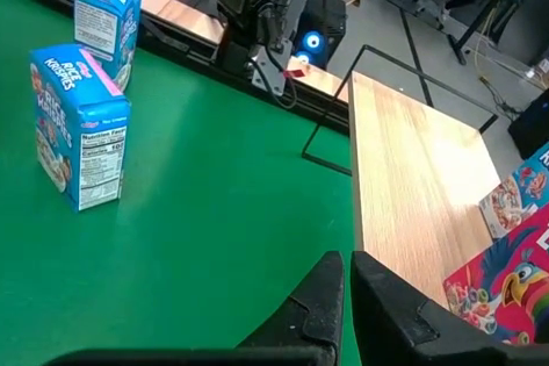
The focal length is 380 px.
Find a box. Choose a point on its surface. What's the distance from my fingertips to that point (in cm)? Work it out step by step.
Where the fingertips would meet: at (354, 271), depth ≈ 10.9 cm
Box: at (81, 105), depth ≈ 26.8 cm
Ahead = object depth - fingertip depth = 26.8 - 10.9 = 15.9 cm
Right of the fingertips ≈ -18.0 cm
Down from the fingertips ≈ -9.1 cm
Distance = √(ahead² + right² + down²) = √(15.9² + (-18.0)² + (-9.1)²) = 25.7 cm
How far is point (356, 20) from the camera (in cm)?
331.8
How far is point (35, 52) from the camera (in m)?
0.279
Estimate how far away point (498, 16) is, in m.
4.030
